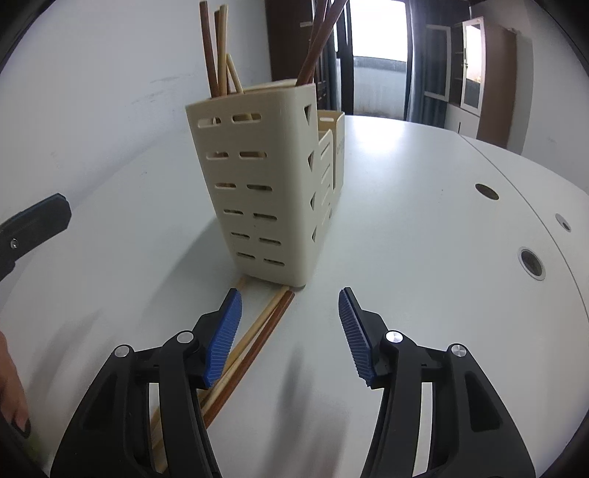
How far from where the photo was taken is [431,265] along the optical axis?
20.4 centimetres

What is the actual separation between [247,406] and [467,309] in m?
0.20

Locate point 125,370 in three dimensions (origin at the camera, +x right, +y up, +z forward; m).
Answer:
(-0.059, -0.045, 0.052)

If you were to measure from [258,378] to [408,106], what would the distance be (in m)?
3.08

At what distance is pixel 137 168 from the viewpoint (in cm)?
51.4

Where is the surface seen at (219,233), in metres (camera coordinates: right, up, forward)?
(-0.092, 0.009, 0.265)

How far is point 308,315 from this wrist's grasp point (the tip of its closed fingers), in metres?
0.06

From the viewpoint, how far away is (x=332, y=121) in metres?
0.21

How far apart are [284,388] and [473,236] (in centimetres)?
27.9

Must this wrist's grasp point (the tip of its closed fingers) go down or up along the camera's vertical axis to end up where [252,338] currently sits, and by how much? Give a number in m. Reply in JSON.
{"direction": "down", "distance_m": 0.041}

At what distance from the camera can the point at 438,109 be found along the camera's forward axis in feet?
6.32

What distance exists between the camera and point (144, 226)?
0.29 metres

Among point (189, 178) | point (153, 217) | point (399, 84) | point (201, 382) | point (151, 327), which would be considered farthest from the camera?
point (399, 84)

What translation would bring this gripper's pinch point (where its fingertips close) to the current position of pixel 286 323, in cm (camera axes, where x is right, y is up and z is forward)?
(-0.8, -3.0, 4.6)

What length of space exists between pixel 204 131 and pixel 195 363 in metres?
0.12

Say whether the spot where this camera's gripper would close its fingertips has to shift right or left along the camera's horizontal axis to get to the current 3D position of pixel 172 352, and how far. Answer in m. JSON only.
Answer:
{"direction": "left", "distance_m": 0.045}

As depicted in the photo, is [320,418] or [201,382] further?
[320,418]

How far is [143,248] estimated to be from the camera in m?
0.26

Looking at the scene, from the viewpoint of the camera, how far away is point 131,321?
0.571ft

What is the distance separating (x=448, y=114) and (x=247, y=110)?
2751 millimetres

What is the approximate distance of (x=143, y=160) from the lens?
1.843 ft

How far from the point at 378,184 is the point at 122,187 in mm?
567

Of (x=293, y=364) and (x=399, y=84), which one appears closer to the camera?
(x=293, y=364)

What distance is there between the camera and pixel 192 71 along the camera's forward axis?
2.604 feet

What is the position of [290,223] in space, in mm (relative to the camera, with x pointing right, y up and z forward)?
(-3, 11, 147)

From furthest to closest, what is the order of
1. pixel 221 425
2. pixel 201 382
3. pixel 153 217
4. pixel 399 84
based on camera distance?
1. pixel 399 84
2. pixel 153 217
3. pixel 221 425
4. pixel 201 382

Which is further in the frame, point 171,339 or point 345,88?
point 345,88
